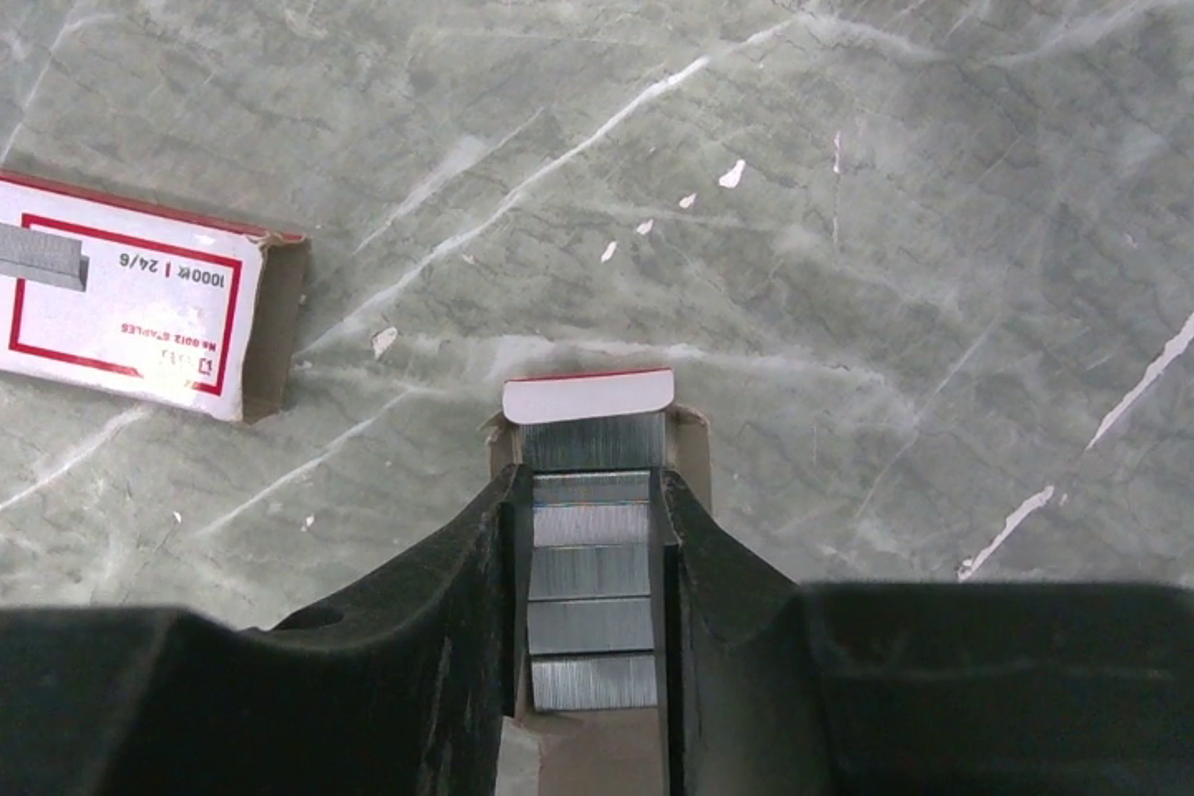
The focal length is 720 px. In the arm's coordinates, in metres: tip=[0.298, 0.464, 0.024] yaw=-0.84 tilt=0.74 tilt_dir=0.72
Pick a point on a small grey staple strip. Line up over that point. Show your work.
Small grey staple strip: pixel (5, 249)
Spot straight below the gripper: (594, 479)
Gap right in the image: about -0.113 m
Gap up in the image: about 0.048 m
Image right, in the arm's axes = (cos(yaw), sin(yaw)) = (cos(-0.84), sin(-0.84)) = (0.667, -0.745)
Image up, in the arm's axes = (-sin(yaw), cos(yaw)) = (0.745, 0.667)
Move = gap right * image right + gap up * image up = -0.113 * (0.667, -0.745) + 0.048 * (0.745, 0.667) = (-0.040, 0.116) m
Target = tip + move = (0.298, 0.464) + (-0.040, 0.116) = (0.258, 0.580) m
Length of the move = sqrt((-0.040)^2 + 0.116^2) = 0.123 m
Lined up before the move (within 0.02 m)? 0.123 >= 0.02, so no
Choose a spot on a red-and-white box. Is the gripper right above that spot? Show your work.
Red-and-white box: pixel (146, 314)
Spot straight below the gripper: (594, 479)
Gap right in the image: about -0.086 m
Gap up in the image: about 0.036 m
Image right, in the arm's axes = (cos(yaw), sin(yaw)) = (cos(-0.84), sin(-0.84)) = (0.667, -0.745)
Image up, in the arm's axes = (-sin(yaw), cos(yaw)) = (0.745, 0.667)
Move = gap right * image right + gap up * image up = -0.086 * (0.667, -0.745) + 0.036 * (0.745, 0.667) = (-0.031, 0.088) m
Target = tip + move = (0.298, 0.464) + (-0.031, 0.088) = (0.267, 0.552) m
Length of the move = sqrt((-0.031)^2 + 0.088^2) = 0.093 m
Lined up (within 0.02 m)? 0.093 >= 0.02, so no
